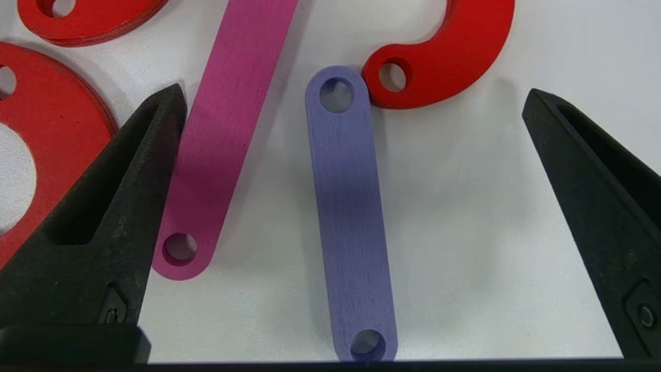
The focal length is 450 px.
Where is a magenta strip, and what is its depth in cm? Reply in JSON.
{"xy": [245, 50], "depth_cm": 12.0}
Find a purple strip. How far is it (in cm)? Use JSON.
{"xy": [348, 209], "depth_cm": 12.4}
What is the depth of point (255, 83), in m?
0.121
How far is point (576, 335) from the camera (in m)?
0.140
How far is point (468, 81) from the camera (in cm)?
13.0
